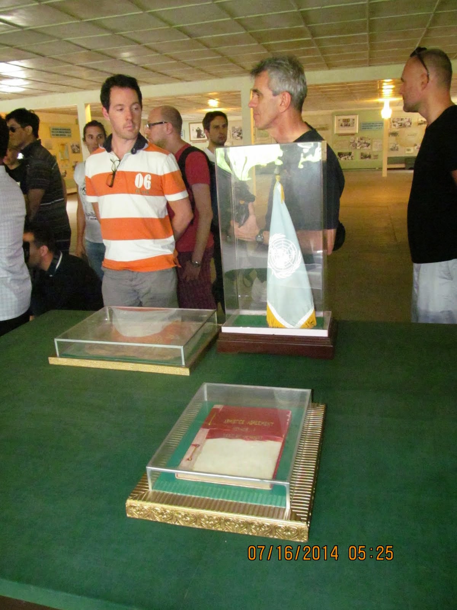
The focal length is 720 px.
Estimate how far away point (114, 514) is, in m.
1.53
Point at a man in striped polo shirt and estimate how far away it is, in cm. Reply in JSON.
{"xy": [135, 204], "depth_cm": 262.1}
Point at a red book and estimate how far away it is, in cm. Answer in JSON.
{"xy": [237, 445], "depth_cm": 160.7}
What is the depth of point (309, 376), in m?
1.96
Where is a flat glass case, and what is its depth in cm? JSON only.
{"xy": [237, 463], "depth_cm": 155.4}
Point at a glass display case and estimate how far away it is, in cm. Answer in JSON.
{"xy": [274, 246], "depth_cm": 207.4}
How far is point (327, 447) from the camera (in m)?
1.67
